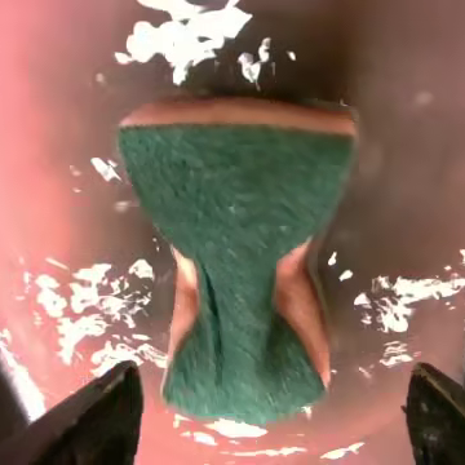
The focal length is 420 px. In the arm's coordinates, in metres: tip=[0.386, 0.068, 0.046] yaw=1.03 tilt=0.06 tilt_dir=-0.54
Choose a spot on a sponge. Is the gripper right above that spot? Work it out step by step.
Sponge: pixel (238, 244)
Spot straight below the gripper: (272, 330)
Offset right in the image: about -0.007 m
Offset up in the image: about 0.026 m
Image right, in the arm's axes = (cos(yaw), sin(yaw)) = (cos(1.03), sin(1.03)) = (0.515, 0.857)
Image up, in the arm's axes = (-sin(yaw), cos(yaw)) = (-0.857, 0.515)
Move = offset right * image right + offset up * image up = -0.007 * (0.515, 0.857) + 0.026 * (-0.857, 0.515) = (-0.026, 0.007) m
New position = tip + move = (0.386, 0.068) + (-0.026, 0.007) = (0.360, 0.075) m
Distance to move = sqrt((-0.026)^2 + 0.007^2) = 0.027 m
Lined up (within 0.02 m)? 0.027 >= 0.02, so no
